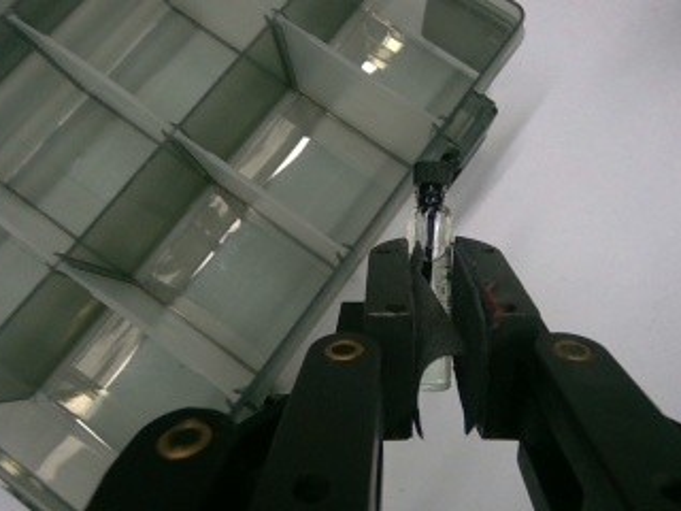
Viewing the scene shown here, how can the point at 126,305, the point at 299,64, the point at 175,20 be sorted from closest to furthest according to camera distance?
the point at 126,305
the point at 299,64
the point at 175,20

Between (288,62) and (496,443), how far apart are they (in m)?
0.15

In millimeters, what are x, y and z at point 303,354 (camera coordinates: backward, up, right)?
(-167, -35, -13)

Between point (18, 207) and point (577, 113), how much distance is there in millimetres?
208

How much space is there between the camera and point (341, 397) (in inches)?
2.41

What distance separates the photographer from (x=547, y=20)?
0.19 meters

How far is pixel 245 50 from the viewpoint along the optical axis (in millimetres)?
145

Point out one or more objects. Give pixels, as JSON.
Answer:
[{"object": "small glass vial", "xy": [435, 226]}]

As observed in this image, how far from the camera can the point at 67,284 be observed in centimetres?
14.2

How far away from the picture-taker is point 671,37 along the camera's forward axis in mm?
185

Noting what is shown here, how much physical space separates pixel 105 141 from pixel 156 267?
2.13 inches

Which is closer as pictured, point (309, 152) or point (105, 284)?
point (105, 284)

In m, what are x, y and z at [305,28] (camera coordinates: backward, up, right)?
(-0.166, 0.081, -0.012)

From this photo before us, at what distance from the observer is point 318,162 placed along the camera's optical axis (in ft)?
0.59

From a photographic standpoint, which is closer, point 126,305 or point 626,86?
point 126,305

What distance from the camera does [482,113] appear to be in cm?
14.6

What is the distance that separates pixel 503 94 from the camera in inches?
7.21

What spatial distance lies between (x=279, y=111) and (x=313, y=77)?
2.5 cm
